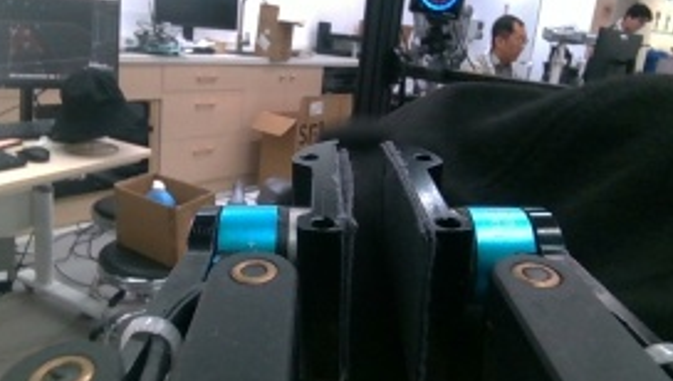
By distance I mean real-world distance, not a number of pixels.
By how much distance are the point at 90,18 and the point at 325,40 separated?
110.82 inches

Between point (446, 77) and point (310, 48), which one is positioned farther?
point (310, 48)

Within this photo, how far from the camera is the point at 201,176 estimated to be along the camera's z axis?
3.139m

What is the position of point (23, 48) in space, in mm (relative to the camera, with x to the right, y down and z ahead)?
(-976, -443, 1599)

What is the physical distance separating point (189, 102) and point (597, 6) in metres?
5.420

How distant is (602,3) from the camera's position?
20.641 feet

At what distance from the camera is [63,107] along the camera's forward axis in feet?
5.000

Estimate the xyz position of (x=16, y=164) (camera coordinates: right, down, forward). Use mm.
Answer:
(-849, -68, 1373)

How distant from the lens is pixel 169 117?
2855 millimetres

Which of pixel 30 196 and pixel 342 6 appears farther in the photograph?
pixel 342 6

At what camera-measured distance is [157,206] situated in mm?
1356

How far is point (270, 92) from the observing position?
11.291 ft

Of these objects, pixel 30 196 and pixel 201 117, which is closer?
pixel 30 196

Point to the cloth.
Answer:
[654, 201]

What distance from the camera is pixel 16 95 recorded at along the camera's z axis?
83.24 inches

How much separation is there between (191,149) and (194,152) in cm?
2.4

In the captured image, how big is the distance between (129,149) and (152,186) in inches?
9.56

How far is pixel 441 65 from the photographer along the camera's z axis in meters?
1.371
